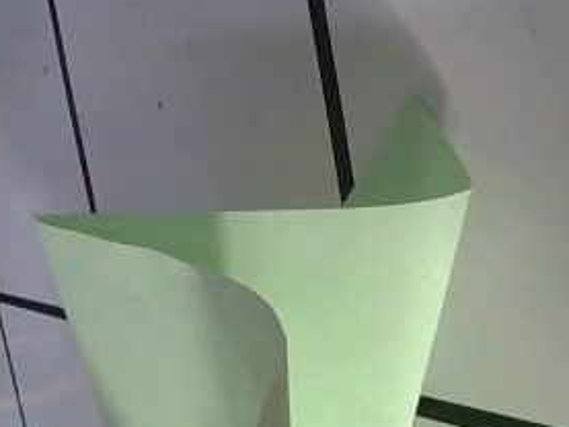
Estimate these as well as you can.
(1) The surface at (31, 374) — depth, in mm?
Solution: 286 mm
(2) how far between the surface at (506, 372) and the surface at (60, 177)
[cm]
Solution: 14.8 cm
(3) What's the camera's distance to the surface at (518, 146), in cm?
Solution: 10.9 cm
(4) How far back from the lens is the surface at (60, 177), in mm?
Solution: 228 mm
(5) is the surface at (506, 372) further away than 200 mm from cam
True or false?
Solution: false
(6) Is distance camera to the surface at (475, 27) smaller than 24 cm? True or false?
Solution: true
